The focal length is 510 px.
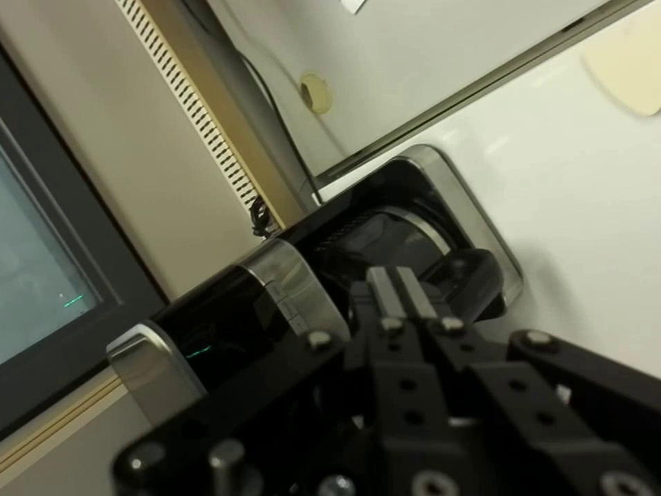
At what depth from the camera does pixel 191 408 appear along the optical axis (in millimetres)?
96

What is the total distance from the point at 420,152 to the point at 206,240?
40.1 centimetres

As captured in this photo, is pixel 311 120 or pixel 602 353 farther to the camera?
pixel 311 120

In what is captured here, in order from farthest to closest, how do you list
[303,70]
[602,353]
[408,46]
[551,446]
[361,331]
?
[303,70] → [408,46] → [602,353] → [361,331] → [551,446]

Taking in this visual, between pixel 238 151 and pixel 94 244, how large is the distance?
268 millimetres

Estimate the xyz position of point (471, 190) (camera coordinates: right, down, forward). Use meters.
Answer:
(0.149, -0.061, 0.547)

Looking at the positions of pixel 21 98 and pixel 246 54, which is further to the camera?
pixel 246 54

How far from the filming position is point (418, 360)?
113 millimetres

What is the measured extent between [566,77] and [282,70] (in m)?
0.517

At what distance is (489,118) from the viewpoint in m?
0.502

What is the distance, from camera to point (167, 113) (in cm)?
81.9

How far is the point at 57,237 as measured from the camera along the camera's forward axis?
2.292ft

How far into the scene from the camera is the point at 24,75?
0.693m

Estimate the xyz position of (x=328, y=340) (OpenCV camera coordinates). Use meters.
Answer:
(-0.001, 0.022, 0.121)

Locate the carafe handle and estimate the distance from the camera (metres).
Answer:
[467,282], 0.438 metres

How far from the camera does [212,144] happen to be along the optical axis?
84.0 centimetres

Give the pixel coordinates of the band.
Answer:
(292, 290)

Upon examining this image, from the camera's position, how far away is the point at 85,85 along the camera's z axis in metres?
0.742

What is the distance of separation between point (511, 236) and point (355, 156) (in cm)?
34.7
